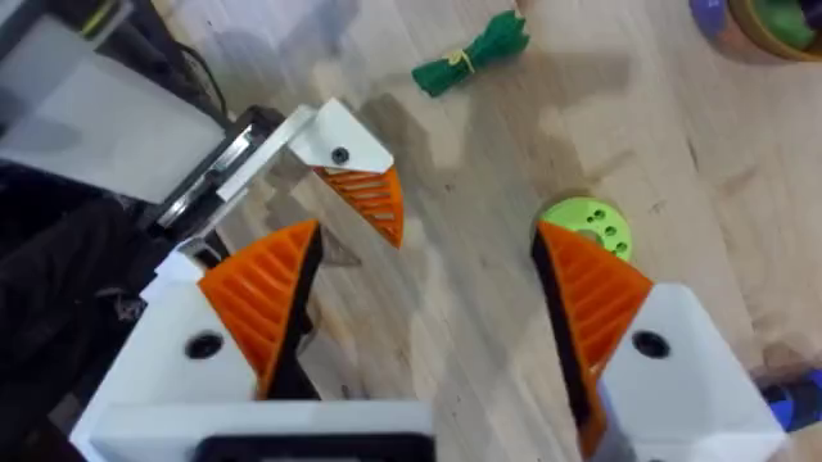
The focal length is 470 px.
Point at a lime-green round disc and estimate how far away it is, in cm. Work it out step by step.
Pixel: (583, 216)
Endpoints: (558, 203), (630, 239)
Size in the image = √((630 - 558)² + (239 - 203)²) = 80 px
True size ≈ 7.3 cm
Distance = focal length × true size / size in the image = 470 × 7.3 / 80 = 42.9 cm
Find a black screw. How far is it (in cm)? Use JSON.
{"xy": [341, 154], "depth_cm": 28.1}
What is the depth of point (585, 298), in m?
0.136
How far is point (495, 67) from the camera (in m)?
0.411
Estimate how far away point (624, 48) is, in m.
0.395
